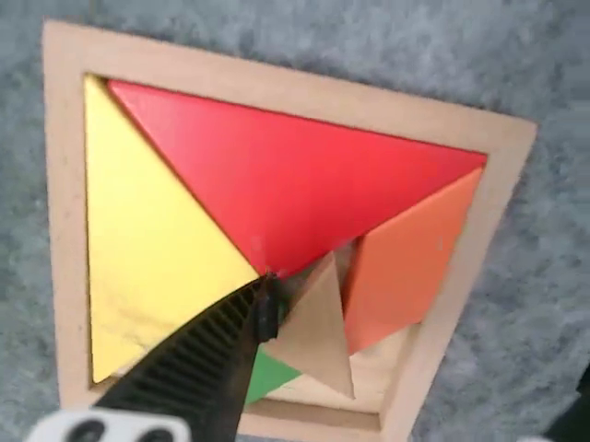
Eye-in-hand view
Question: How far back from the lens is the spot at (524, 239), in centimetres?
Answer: 12.8 cm

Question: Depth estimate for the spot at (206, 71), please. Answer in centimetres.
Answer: 10.0 cm

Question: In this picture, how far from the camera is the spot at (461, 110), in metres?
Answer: 0.104 m

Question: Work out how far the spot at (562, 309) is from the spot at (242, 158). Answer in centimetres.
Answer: 11.6 cm

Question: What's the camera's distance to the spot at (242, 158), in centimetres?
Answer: 10.8 cm

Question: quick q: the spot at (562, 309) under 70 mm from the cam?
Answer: no

